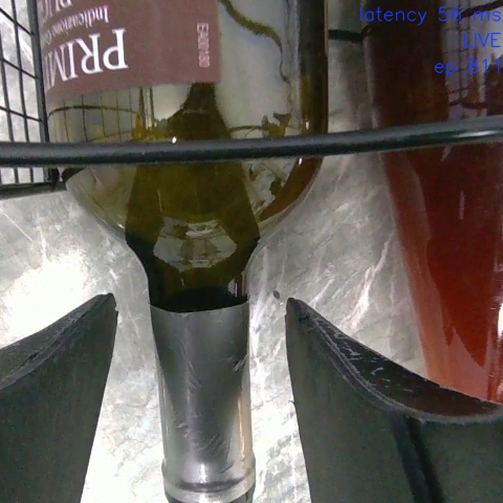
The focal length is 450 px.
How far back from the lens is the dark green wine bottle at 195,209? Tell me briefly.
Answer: Depth: 0.105 metres.
